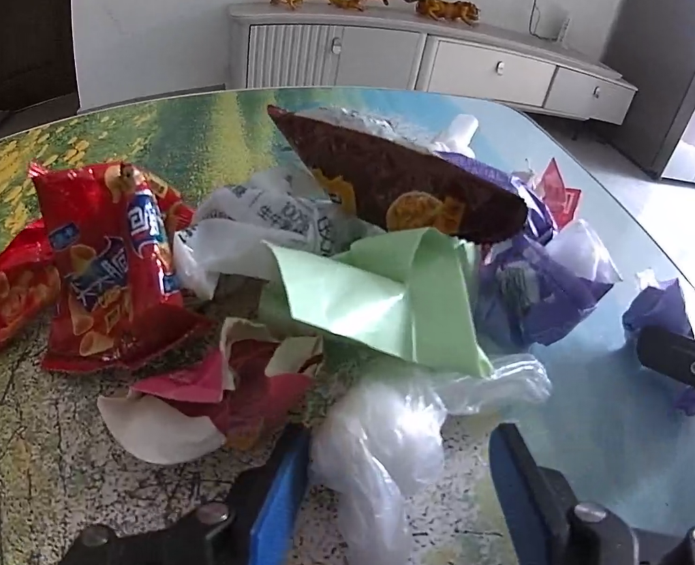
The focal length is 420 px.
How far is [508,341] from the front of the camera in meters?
0.165

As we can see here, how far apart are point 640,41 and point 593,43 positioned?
0.863ft

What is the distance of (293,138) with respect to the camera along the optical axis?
160 millimetres

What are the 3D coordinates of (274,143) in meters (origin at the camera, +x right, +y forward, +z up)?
(-0.052, 0.278, 0.097)

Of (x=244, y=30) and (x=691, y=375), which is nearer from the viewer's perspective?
(x=691, y=375)

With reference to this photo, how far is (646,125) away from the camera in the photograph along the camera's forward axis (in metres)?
1.582

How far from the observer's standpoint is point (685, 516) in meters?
0.108

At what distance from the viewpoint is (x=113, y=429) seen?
0.104 metres

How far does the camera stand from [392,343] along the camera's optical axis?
0.363 feet

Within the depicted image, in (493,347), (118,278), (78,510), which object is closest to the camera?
(78,510)

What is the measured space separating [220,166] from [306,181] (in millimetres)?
113

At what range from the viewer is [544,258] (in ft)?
0.491

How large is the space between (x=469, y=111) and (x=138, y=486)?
391mm

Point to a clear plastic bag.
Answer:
(386, 450)

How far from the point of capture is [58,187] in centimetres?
10.7

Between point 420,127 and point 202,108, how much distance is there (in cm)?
18.4

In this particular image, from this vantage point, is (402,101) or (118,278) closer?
(118,278)

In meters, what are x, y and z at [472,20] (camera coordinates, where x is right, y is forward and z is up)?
(0.444, 1.349, 1.035)
